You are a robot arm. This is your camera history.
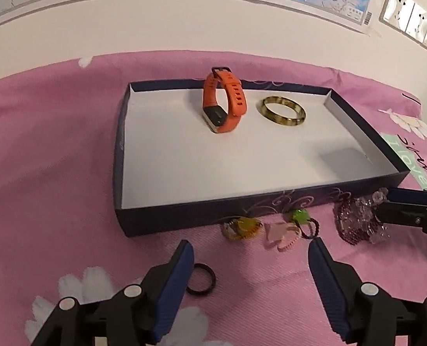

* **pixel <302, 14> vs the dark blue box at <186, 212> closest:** dark blue box at <186, 212>
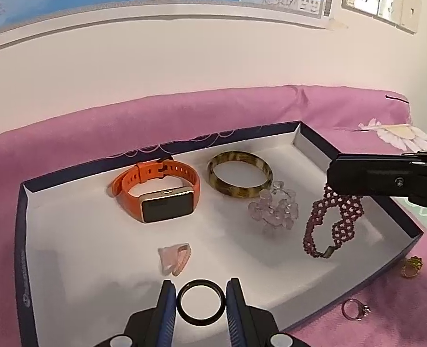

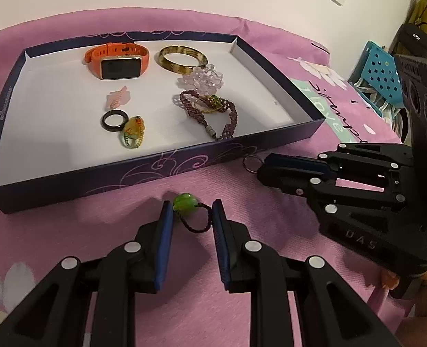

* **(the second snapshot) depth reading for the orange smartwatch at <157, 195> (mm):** 209
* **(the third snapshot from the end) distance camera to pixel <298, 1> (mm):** 298
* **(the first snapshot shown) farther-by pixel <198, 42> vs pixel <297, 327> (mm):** 207
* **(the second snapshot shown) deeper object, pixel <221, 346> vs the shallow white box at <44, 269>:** shallow white box at <44, 269>
